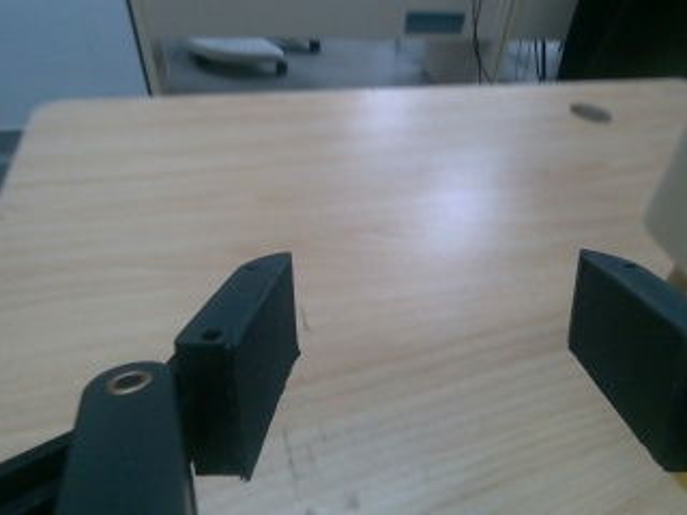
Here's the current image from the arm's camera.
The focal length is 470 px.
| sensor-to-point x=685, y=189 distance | 0.2 m. |
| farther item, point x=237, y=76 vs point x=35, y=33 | Point x=237, y=76. |
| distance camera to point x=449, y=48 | 1.8 m. |
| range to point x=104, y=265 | 0.3 m. |
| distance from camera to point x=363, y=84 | 2.0 m. |
